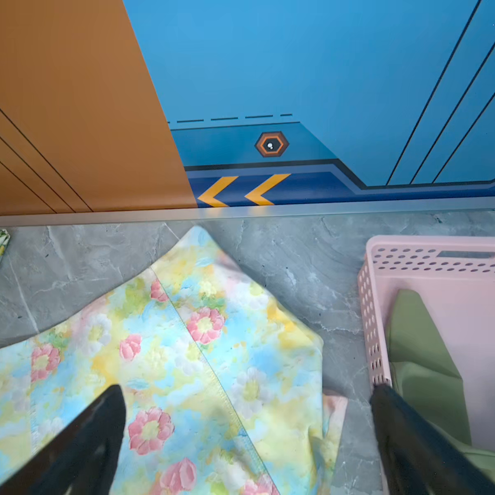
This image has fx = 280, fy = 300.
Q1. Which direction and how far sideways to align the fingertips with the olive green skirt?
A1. 20.8 cm right

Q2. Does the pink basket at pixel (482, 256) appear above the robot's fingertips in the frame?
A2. yes

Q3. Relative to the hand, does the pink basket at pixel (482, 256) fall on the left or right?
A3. right

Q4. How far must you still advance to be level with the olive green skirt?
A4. ~17.5 cm

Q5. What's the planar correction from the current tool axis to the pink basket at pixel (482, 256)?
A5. 29.5 cm right and 8.5 cm down

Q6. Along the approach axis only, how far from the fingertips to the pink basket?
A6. ~23.4 cm

